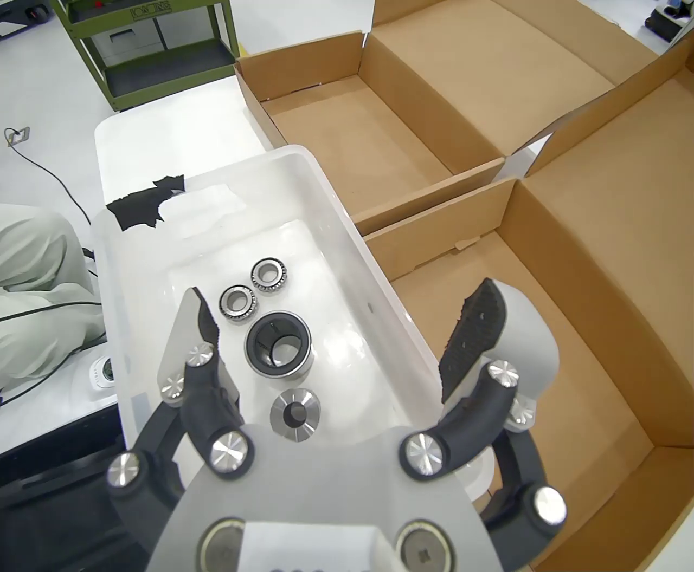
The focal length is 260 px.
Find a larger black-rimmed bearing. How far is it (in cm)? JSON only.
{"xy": [278, 342], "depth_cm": 22.6}
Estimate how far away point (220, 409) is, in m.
0.07
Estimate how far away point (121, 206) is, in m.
0.21
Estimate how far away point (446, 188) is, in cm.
26.3
